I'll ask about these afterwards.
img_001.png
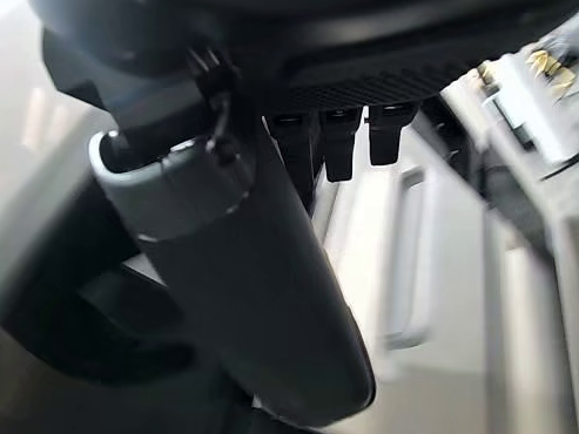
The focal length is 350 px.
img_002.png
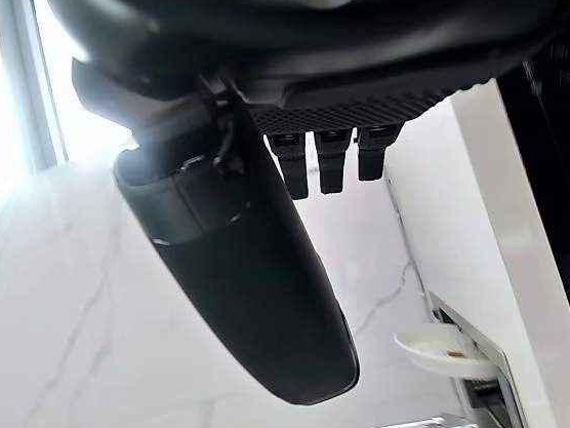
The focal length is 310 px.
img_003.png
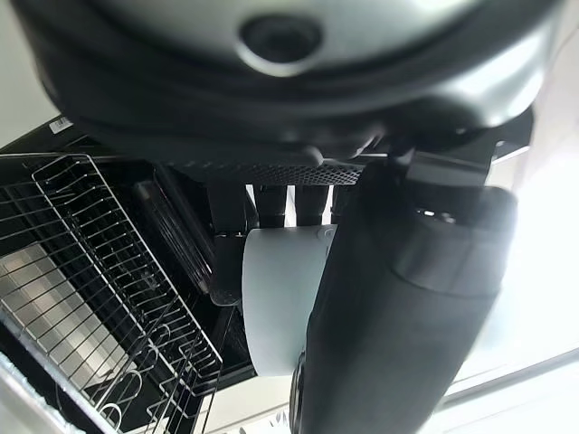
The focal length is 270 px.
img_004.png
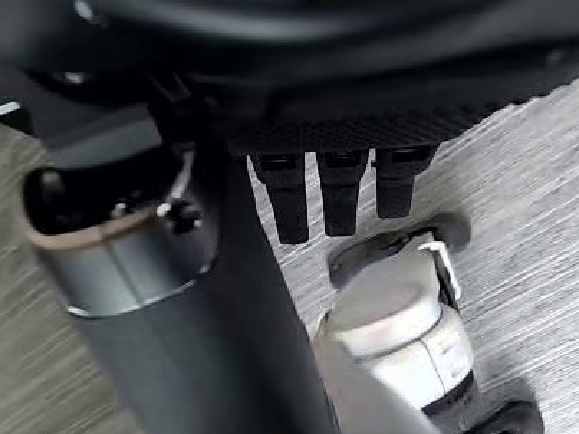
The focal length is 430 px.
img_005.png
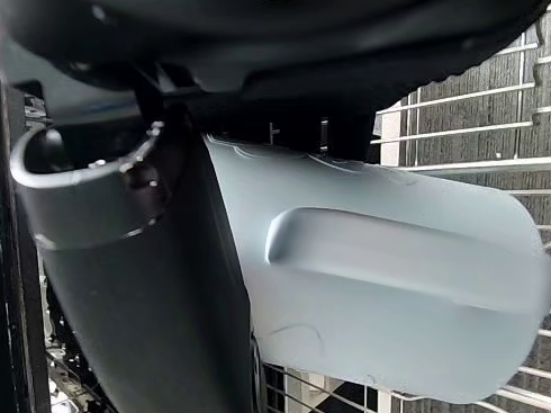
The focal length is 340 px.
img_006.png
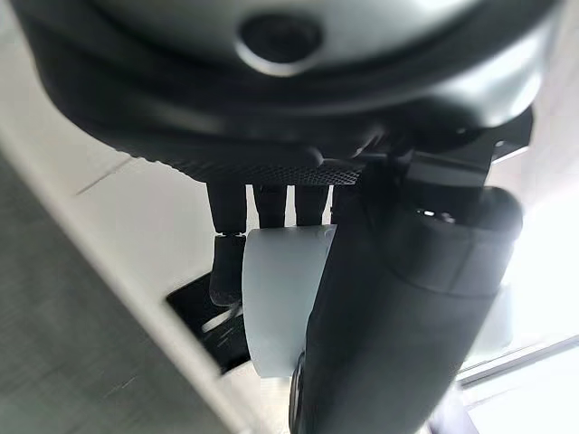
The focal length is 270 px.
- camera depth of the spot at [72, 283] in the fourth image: 62 mm.
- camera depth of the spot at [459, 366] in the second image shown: 432 mm.
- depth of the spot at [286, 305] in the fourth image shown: 81 mm.
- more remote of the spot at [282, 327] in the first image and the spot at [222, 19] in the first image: The spot at [282, 327] in the first image.
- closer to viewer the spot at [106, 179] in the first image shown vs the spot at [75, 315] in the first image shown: The spot at [106, 179] in the first image shown.
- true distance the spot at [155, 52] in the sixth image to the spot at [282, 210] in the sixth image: 112 mm.
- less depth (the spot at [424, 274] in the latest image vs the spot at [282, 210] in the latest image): The spot at [424, 274] in the latest image.
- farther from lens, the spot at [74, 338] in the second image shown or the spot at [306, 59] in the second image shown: The spot at [74, 338] in the second image shown.
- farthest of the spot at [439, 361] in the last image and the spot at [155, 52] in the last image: The spot at [439, 361] in the last image.
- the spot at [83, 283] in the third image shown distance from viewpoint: 530 mm.
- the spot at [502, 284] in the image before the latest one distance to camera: 99 mm.
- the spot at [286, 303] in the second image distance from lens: 72 mm.
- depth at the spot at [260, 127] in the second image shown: 76 mm.
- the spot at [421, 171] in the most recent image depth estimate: 59 mm.
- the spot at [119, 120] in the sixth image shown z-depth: 54 mm.
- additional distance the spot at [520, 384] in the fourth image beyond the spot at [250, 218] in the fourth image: 500 mm.
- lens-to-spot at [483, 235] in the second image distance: 278 mm.
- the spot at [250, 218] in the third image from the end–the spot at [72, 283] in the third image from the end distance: 29 mm.
